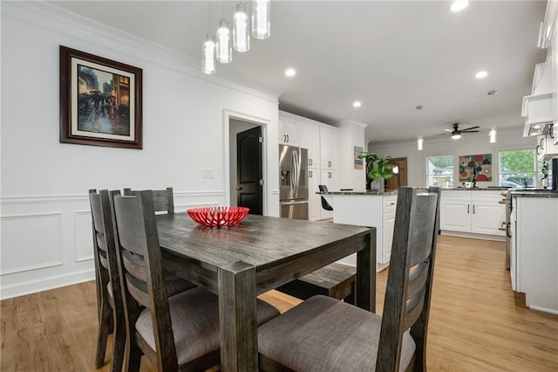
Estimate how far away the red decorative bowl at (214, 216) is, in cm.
136.0
